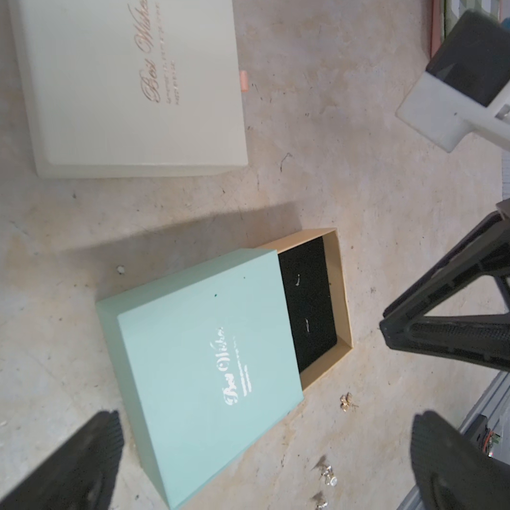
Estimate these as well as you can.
Q: Hey, is the hand aimed at the mint-green box located at (199,340) to within about 0.02 meters?
A: No.
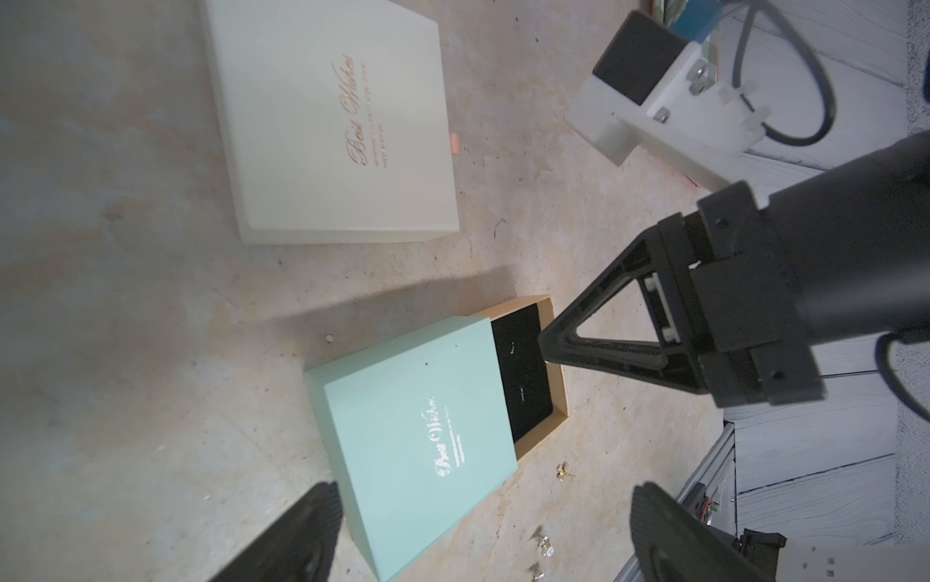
Q: Hey, is the hand aimed at the mint-green box located at (408,401) to within about 0.02 meters?
A: No.
